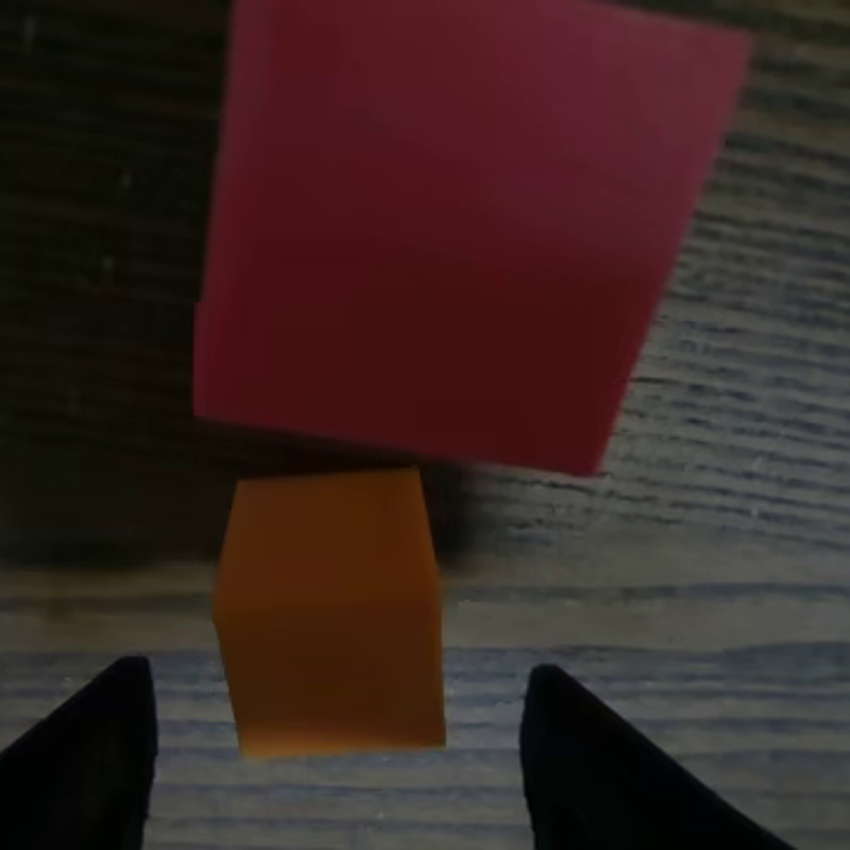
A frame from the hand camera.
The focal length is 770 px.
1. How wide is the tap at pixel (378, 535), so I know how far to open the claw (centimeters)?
Not in this picture
2. Point to an orange cube, then give the depth in centimeters.
(331, 607), 8.5 cm
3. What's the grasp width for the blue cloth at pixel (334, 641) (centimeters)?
Blue cloth not visible
